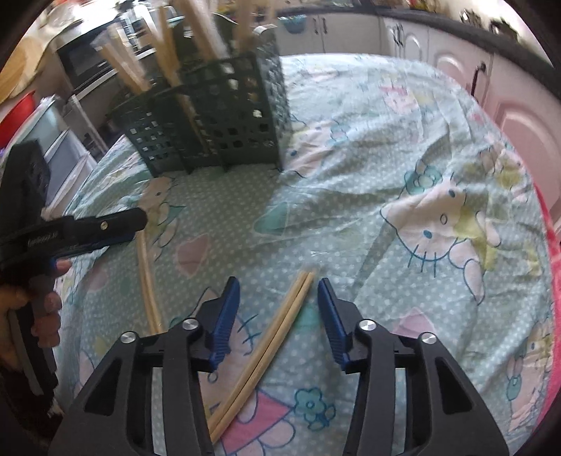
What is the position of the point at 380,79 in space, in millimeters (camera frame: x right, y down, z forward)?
(175, -260, 270)

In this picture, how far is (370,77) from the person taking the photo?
0.278 m

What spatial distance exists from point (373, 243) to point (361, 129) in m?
0.134

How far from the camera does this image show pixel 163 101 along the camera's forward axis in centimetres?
14.3

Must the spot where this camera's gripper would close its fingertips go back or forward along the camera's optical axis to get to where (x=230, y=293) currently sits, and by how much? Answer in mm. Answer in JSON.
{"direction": "back", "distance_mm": 26}

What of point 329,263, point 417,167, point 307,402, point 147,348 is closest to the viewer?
point 147,348

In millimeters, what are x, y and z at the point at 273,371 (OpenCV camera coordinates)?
(-3, 80, 103)

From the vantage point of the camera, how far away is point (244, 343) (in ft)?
0.379

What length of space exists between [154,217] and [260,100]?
0.149m

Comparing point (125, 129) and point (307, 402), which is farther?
point (125, 129)

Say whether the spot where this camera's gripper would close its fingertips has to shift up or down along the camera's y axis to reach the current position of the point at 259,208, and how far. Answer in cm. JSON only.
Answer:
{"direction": "up", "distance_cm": 5.4}

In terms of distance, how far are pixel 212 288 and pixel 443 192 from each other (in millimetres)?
192

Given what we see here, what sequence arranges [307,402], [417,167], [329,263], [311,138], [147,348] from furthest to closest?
[311,138] > [417,167] > [329,263] > [307,402] > [147,348]

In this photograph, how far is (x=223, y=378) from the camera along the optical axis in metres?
0.105

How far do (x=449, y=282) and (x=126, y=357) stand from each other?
0.568ft

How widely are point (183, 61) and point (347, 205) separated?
0.226 m

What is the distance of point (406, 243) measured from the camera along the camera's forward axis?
0.126 meters

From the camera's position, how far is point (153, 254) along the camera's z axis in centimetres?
16.6

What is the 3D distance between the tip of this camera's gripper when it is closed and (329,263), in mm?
35

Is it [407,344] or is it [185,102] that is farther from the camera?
[185,102]

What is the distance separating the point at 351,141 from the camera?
0.189 m

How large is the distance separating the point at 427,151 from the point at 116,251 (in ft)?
1.089

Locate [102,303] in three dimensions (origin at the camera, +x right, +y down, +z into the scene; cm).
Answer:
(-17.3, 7.1, 14.9)

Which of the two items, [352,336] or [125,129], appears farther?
[125,129]

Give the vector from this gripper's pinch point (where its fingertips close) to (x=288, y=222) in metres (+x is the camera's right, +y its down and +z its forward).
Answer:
(0.006, -0.042, 0.025)

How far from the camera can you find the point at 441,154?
15.8 cm

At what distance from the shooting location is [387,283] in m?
0.117
